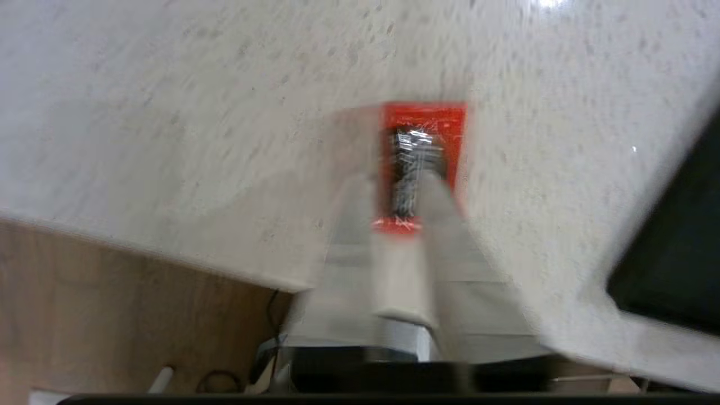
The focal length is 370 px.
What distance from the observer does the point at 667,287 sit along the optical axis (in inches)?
8.62

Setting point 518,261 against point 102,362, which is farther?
point 102,362

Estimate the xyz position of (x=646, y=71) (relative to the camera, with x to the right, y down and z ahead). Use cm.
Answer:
(14.4, -6.8, 18.1)

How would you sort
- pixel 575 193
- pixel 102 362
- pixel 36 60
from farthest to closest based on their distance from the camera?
pixel 102 362 → pixel 575 193 → pixel 36 60

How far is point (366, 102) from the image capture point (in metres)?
0.177

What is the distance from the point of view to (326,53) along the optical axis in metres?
0.168

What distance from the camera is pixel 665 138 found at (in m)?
0.193

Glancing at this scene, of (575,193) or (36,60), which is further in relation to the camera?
(575,193)

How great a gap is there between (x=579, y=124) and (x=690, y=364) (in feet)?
0.648

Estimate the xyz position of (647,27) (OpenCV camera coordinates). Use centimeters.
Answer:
(13.9, -8.7, 17.5)

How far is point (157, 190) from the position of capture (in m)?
0.181

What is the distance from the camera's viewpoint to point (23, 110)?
0.540 ft

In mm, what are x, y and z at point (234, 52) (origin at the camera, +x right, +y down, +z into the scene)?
(-56, -70, 165)

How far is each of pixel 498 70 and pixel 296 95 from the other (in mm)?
98

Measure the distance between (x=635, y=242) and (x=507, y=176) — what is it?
94mm

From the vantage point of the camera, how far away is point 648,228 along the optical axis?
210 millimetres

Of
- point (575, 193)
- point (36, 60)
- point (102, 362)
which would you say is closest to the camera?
point (36, 60)

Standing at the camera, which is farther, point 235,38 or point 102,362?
point 102,362

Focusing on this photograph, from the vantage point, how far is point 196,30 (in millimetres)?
161

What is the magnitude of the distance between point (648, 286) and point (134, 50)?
303 millimetres

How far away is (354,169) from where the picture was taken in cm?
18.7

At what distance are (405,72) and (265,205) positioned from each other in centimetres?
9.6

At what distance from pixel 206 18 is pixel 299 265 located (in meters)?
0.127
